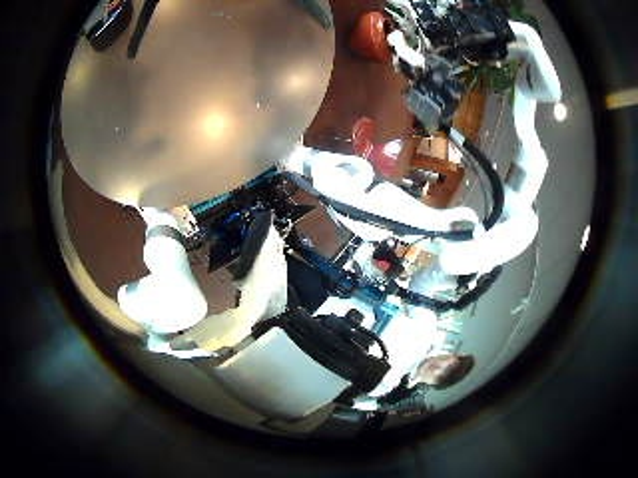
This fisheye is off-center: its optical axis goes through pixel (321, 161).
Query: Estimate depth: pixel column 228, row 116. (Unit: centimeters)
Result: 30.7
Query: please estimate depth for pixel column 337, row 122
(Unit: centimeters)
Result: 184.6
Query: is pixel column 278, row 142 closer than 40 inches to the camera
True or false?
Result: True.
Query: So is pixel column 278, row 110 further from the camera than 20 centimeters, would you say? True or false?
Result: True.
